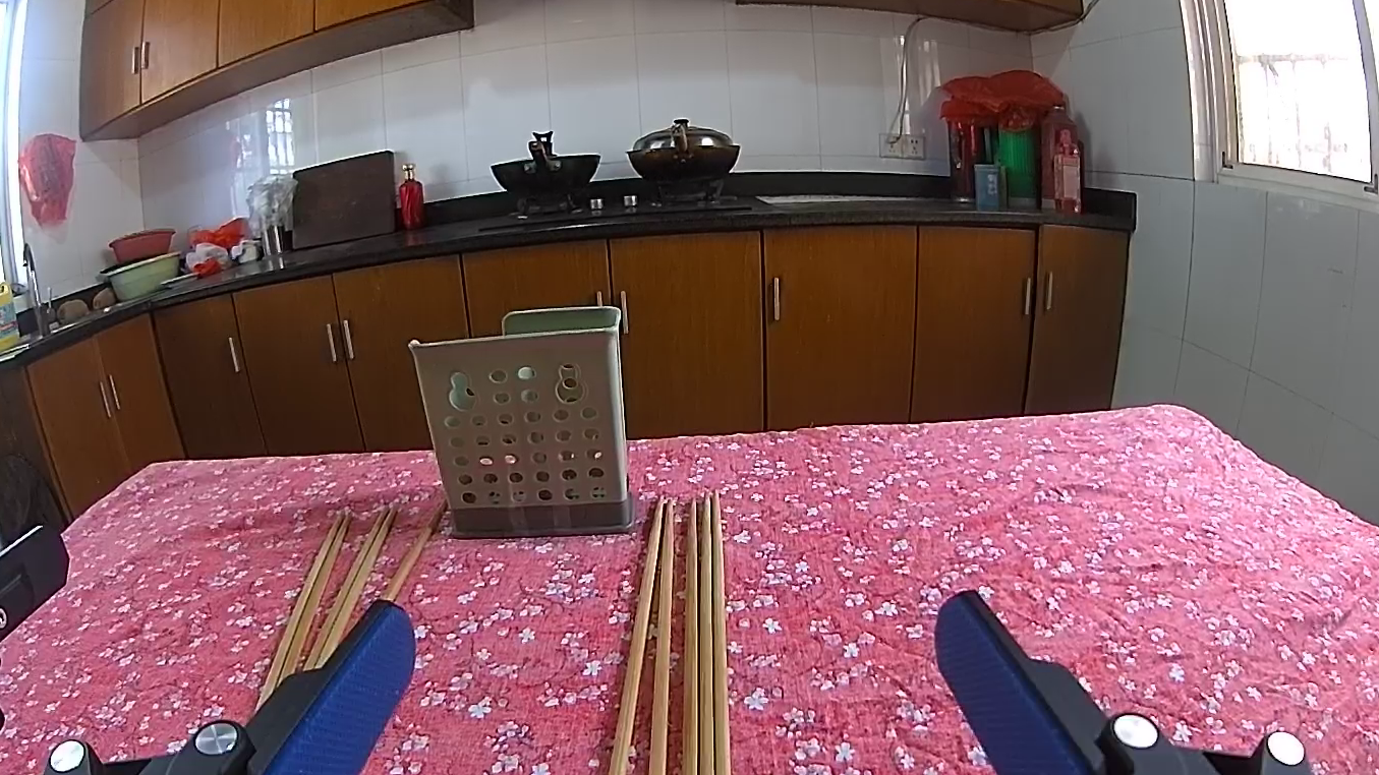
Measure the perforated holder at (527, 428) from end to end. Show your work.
Real size ≈ 15.1 cm
Edges: (514, 312), (530, 533)
Size in pixels = √((530 − 514)² + (533 − 312)²) = 222 px
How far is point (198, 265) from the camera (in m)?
1.756
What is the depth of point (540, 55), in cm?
177.3
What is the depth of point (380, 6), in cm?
136.6
